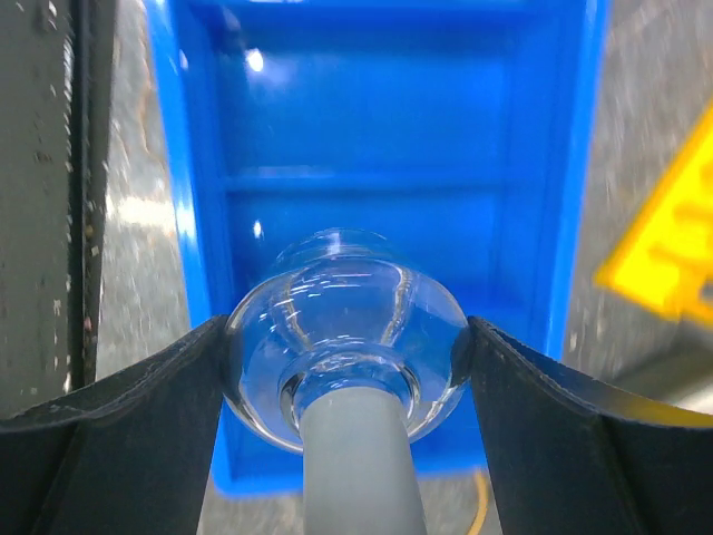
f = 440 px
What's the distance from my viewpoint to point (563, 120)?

Approximately 0.213 m.

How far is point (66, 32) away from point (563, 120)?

Approximately 0.271 m.

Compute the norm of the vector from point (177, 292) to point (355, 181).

Approximately 0.141 m.

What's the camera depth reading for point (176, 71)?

Approximately 0.177 m.

